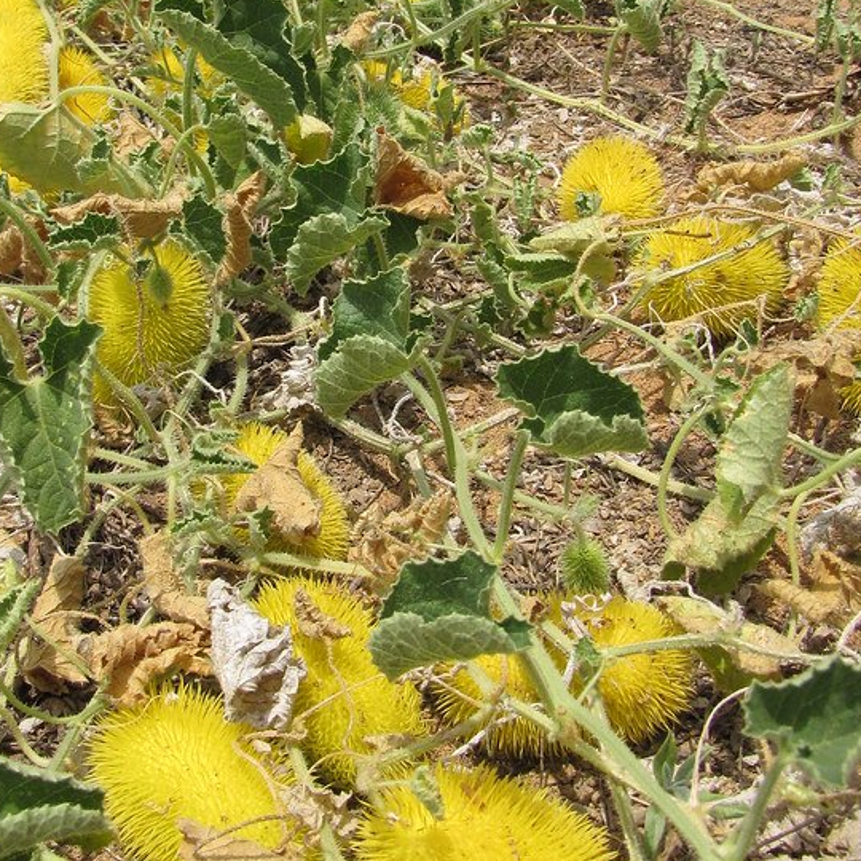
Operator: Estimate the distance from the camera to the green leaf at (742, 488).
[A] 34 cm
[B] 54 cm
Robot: [B]
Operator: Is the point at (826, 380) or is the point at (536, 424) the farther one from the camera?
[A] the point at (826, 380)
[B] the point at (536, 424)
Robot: [A]
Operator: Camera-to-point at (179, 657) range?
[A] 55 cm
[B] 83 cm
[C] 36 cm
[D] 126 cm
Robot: [A]
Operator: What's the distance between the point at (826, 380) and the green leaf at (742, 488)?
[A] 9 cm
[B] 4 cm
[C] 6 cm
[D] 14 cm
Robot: [A]
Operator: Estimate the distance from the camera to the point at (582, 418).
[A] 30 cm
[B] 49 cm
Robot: [B]
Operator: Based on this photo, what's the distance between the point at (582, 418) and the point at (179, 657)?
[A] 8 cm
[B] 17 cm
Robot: [B]
